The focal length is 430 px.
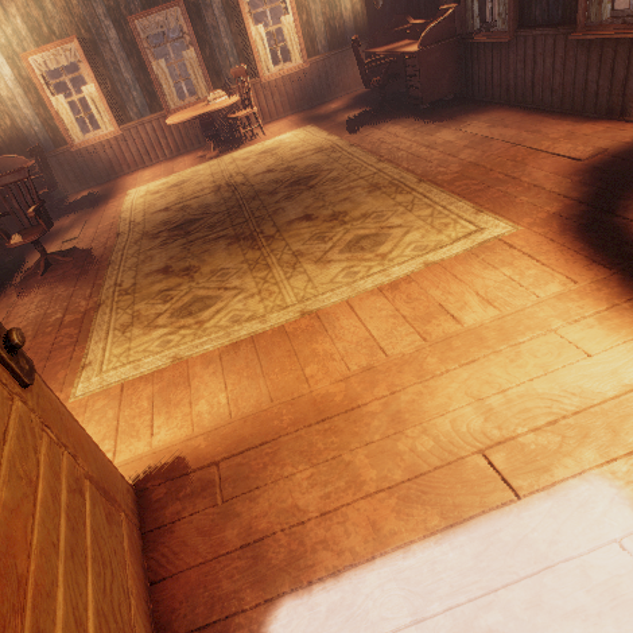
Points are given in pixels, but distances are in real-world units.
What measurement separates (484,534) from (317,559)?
66 centimetres

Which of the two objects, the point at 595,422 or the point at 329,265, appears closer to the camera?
the point at 595,422

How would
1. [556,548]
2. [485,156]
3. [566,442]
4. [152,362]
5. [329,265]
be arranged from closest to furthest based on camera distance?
[556,548]
[566,442]
[152,362]
[329,265]
[485,156]

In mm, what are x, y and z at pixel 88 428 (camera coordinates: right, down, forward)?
(-1489, 728, 2696)

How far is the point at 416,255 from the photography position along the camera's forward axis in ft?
11.0

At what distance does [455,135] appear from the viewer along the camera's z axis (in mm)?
5408

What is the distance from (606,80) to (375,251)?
3.12 m

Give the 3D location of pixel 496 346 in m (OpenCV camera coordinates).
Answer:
(0.98, 0.16, 2.47)

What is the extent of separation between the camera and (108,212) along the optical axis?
671cm

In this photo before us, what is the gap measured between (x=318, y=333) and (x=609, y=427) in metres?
1.62

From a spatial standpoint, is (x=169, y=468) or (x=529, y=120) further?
(x=529, y=120)

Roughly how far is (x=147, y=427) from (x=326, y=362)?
46.2 inches

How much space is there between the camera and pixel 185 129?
8622mm

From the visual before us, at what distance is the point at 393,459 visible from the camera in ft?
6.73

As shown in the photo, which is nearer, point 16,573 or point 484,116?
point 16,573

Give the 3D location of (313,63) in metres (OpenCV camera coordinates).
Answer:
(-0.10, -5.16, 8.74)

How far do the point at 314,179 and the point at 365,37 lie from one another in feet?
18.0

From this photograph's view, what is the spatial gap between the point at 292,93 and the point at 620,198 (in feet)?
23.8

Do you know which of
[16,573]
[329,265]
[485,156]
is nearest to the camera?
[16,573]

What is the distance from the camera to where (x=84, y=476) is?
66.5 inches

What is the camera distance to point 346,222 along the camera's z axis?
4.10m

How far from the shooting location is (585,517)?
1693mm

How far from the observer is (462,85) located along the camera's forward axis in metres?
6.52
